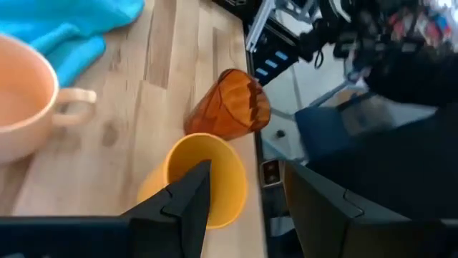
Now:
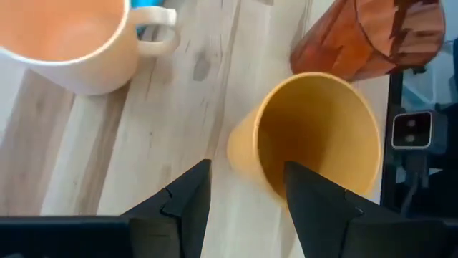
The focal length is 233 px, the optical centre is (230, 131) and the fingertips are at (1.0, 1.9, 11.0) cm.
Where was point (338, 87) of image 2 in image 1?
[218, 143]
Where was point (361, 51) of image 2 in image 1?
[227, 120]
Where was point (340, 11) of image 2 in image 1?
[213, 96]
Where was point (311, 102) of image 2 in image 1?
[202, 154]
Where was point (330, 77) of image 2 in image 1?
[212, 136]
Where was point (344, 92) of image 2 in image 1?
[221, 147]
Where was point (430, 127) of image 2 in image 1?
[279, 168]
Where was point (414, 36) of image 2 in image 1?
[262, 111]
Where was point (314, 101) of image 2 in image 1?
[203, 153]
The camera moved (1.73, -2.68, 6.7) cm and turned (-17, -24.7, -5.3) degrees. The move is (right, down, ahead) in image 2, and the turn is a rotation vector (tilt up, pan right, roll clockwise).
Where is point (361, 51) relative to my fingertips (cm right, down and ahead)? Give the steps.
In image 1: (227, 120)
Lens distortion: small, but the shift is too small to rely on once the turn is undone
Depth by eye ≈ 18.0 cm
Right of the camera = (x − centre x) × depth ÷ focal length = (361 − 230) × 18.0 ÷ 233 = 10.1 cm
Down from the camera = (y − centre y) × depth ÷ focal length = (51 − 131) × 18.0 ÷ 233 = -6.2 cm
Offset = (right, down, depth) − fingertips = (10.1, -6.2, 18.0) − (1.0, 1.9, 11.0) = (9.1, -8.1, 7.0) cm
Between the fingers? no
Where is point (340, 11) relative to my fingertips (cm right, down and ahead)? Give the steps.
In image 1: (213, 96)
Lens distortion: small, but the shift is too small to rely on once the turn is undone
Depth by eye ≈ 18.3 cm
Right of the camera ≈ 8.8 cm
Down from the camera ≈ -9.6 cm
Offset = (right, down, depth) − fingertips = (8.8, -9.6, 18.3) − (1.0, 1.9, 11.0) = (7.8, -11.5, 7.3) cm
Between the fingers? no
